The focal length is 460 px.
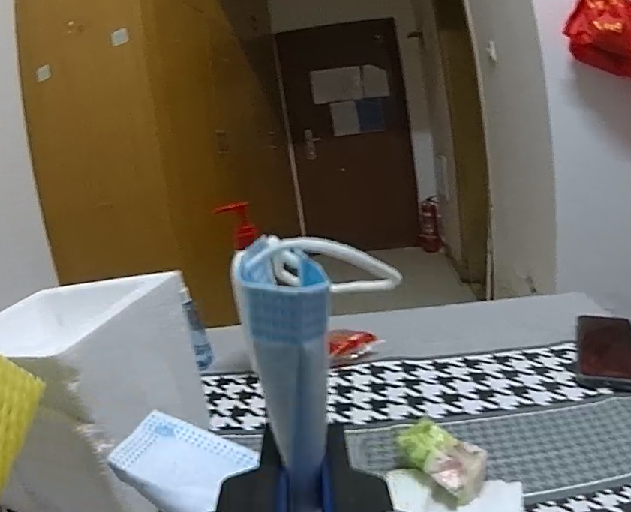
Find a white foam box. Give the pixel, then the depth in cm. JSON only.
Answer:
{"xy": [106, 377], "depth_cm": 28.1}

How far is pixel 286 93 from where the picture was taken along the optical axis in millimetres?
3903

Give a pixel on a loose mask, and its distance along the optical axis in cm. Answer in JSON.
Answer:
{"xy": [174, 467], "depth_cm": 14.9}

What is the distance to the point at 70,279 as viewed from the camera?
5.565ft

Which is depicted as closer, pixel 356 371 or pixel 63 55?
pixel 356 371

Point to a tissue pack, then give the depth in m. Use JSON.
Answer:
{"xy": [444, 459], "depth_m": 0.294}

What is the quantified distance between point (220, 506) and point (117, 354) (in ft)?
0.819

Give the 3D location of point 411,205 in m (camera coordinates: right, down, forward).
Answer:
(0.848, -0.456, 4.017)

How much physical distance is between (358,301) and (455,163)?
1.110m

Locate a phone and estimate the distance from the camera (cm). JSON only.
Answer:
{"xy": [609, 351], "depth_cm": 43.1}

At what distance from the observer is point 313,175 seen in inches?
159.80

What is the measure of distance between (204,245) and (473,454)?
66.47 inches

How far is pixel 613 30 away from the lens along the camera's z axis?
1.021 m

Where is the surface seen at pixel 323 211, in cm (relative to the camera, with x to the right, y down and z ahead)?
(7.4, -40.5, 412.1)

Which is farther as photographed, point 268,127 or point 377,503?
point 268,127

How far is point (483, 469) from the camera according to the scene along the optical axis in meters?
0.288

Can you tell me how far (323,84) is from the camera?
385.1 centimetres

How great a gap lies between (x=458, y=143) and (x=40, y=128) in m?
2.331

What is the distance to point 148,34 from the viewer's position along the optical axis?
1.466 metres

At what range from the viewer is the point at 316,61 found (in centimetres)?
380.4
